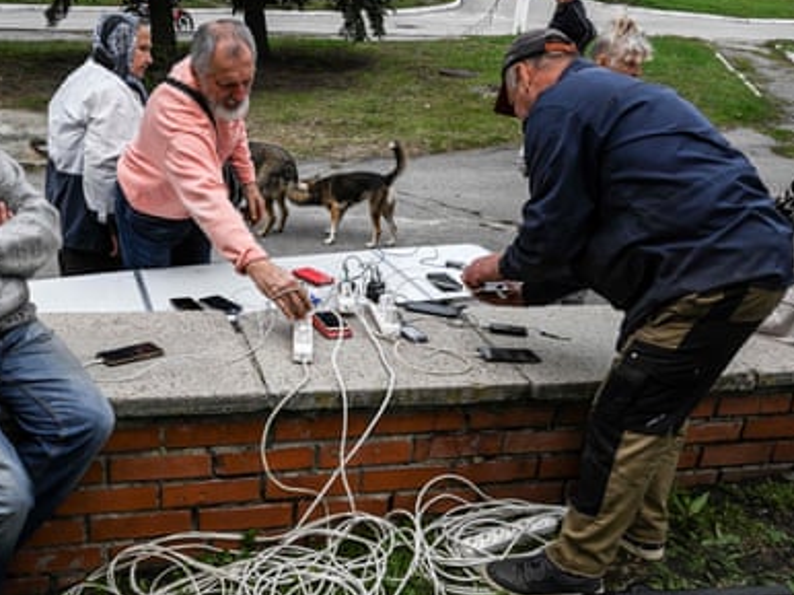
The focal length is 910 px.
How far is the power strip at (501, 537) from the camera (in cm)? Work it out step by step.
Edges: (459, 551), (560, 518)
Actual span parallel to the image plane ≈ 33.7 cm
Span in the image = √((560 − 459)² + (551 − 518)²) = 106 px
Distance from the camera = focal length × actual span ÷ span in the image = 910 × 33.7 ÷ 106 = 289.3 cm
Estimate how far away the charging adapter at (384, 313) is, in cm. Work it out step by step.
Edges: (380, 295), (399, 337)
Actual span parallel to the image plane ≈ 16.2 cm
Span in the image = √((399 − 380)² + (337 − 295)²) = 46 px
Distance from the camera = focal length × actual span ÷ span in the image = 910 × 16.2 ÷ 46 = 320.5 cm
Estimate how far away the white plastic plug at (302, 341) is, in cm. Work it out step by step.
Edges: (303, 319), (303, 364)
Actual span parallel to the image plane ≈ 14.3 cm
Span in the image = 364 − 319 = 45 px
Distance from the camera = focal length × actual span ÷ span in the image = 910 × 14.3 ÷ 45 = 289.2 cm
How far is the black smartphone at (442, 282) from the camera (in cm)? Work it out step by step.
Edges: (426, 273), (462, 290)
Actual span parallel to the image plane ≈ 16.5 cm
Span in the image = √((462 − 426)² + (290 − 273)²) = 40 px
Distance from the camera = focal length × actual span ÷ span in the image = 910 × 16.5 ÷ 40 = 375.4 cm
